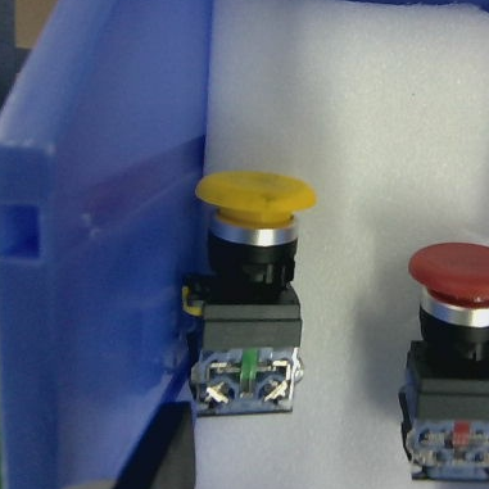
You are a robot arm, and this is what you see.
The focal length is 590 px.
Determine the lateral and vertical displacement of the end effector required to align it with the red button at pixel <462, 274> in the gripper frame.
3.2cm to the right / 3.0cm up
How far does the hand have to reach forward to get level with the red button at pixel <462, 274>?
4.0cm
